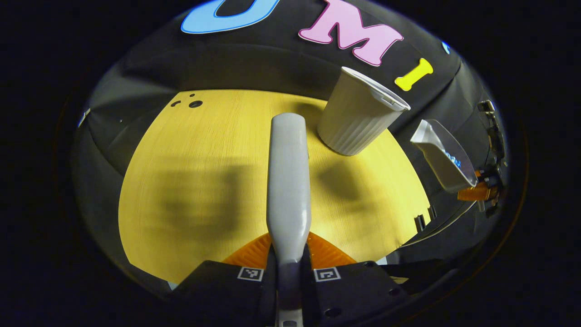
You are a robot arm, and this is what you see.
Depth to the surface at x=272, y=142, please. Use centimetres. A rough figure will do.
About 13 cm.

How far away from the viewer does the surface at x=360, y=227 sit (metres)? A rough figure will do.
About 0.33 m.

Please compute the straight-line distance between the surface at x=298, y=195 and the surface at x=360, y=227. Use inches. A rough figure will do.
About 13 in.

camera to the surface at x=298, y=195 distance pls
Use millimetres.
About 106 mm.

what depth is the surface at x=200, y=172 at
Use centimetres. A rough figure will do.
About 31 cm.

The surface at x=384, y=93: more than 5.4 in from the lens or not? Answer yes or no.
Yes.

